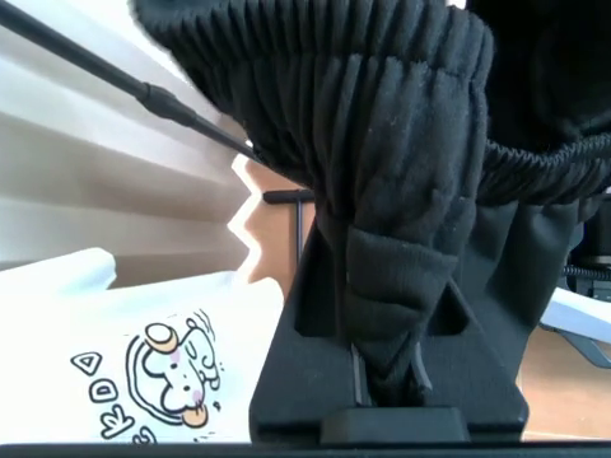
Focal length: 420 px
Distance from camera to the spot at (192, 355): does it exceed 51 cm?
yes
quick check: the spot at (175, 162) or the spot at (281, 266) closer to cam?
spot at (175, 162)
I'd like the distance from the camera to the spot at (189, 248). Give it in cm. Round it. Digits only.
108
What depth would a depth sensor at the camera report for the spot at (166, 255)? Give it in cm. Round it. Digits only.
98
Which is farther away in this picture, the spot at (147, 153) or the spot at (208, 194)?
spot at (208, 194)
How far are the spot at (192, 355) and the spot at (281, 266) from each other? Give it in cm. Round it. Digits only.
72
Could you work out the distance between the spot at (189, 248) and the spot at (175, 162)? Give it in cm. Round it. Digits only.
23
